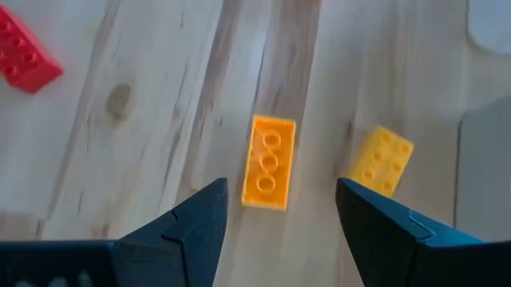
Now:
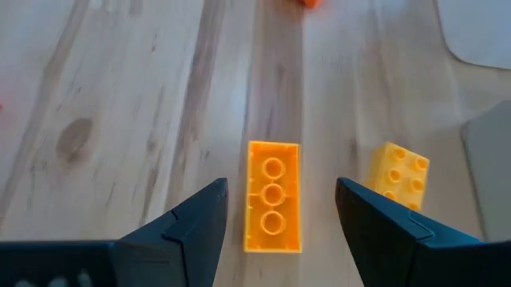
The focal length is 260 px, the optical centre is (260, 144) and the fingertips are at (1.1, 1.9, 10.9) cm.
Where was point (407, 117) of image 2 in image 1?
[407, 103]
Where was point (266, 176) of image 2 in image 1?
[265, 147]
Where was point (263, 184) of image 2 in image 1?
[262, 153]
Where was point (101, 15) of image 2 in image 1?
out of view
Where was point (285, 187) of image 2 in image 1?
[280, 157]
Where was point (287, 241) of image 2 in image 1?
[276, 200]
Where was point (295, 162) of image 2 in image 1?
[291, 137]
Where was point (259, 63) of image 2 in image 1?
[274, 42]
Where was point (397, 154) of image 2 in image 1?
[384, 138]
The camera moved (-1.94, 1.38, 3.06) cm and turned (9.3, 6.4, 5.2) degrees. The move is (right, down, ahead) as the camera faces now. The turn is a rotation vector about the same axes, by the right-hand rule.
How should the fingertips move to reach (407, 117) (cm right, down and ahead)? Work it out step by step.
Match in image 1: (407, 103)
Lens distortion: small
Without the rotation = (407, 103) rotated by (-9.3, -6.4, -5.2) degrees = (367, 136)
Parallax in x = 367 − 407 = -40 px
Pixels from centre = 367 − 260 = 107 px
Depth = (focal length × move right − pixels from centre × move ahead) ÷ parallax = (260 × (-1.94) − 107 × 3.06) ÷ (-40) = (-504.4 − 327.42) ÷ (-40) = -831.82 ÷ (-40) = 20.8 cm
Right of the camera = (x − centre x) × depth ÷ focal length = (407 − 260) × 20.8 ÷ 260 = 11.8 cm
Down from the camera = (y − centre y) × depth ÷ focal length = (117 − 144) × 20.8 ÷ 260 = -2.2 cm
Offset = (right, down, depth) − fingertips = (11.8, -2.2, 20.8) − (1.1, 1.9, 10.9) = (10.7, -4.1, 9.9) cm
Would closing now pinch that exact spot? no
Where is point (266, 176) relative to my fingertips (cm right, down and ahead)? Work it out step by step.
Match in image 1: (265, 147)
Lens distortion: small
Without the rotation = (265, 147) rotated by (-9.3, -6.4, -5.2) degrees = (238, 191)
Parallax in x = 238 − 266 = -28 px
Pixels from centre = 238 − 260 = -22 px
Depth = (focal length × move right − pixels from centre × move ahead) ÷ parallax = (260 × (-1.94) − (-22) × 3.06) ÷ (-28) = (-504.4 − (-67.32)) ÷ (-28) = -437.08 ÷ (-28) = 15.6 cm
Right of the camera = (x − centre x) × depth ÷ focal length = (266 − 260) × 15.6 ÷ 260 = 0.4 cm
Down from the camera = (y − centre y) × depth ÷ focal length = (176 − 144) × 15.6 ÷ 260 = 1.9 cm
Offset = (right, down, depth) − fingertips = (0.4, 1.9, 15.6) − (1.1, 1.9, 10.9) = (-0.7, 0.0, 4.7) cm
Would closing now pinch that exact spot? no
